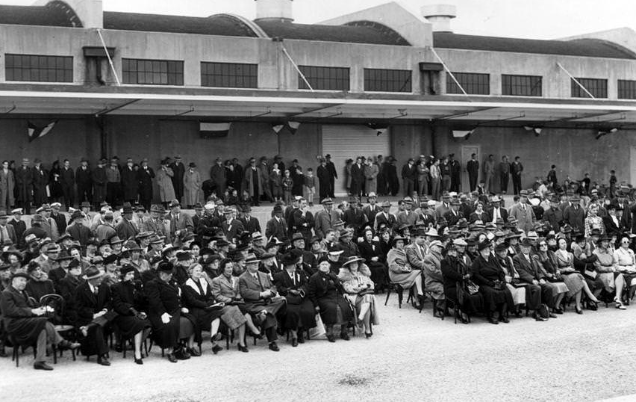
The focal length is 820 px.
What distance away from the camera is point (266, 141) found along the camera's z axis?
96.0 ft

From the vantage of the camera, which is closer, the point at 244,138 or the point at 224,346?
the point at 224,346

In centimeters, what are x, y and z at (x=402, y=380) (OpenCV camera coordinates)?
(115, 244, 1117)

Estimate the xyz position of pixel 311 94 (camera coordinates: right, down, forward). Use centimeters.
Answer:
(-20, -330, 2546)

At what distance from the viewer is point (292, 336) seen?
45.2 feet

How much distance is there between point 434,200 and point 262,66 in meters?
7.89

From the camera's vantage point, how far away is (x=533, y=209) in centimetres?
2461

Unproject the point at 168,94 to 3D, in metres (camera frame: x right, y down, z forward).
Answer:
(-4.18, -2.97, 22.98)

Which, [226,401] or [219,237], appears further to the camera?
[219,237]

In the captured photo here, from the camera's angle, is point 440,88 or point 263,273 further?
point 440,88

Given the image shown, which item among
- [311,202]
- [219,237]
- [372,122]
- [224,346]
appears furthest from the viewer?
[372,122]

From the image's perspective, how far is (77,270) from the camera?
510 inches

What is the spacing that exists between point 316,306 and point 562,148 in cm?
2480

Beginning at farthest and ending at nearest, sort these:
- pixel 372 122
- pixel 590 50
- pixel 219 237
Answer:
pixel 590 50
pixel 372 122
pixel 219 237

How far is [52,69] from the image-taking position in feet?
88.3

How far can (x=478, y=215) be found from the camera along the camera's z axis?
2208cm

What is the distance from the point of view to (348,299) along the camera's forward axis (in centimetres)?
1418

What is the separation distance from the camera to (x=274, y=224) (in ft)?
66.2

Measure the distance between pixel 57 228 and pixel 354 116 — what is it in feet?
42.1

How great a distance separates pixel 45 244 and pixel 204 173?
1387 cm

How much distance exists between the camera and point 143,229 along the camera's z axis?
1940cm

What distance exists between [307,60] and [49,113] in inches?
390

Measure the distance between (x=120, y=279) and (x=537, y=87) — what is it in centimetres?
2731
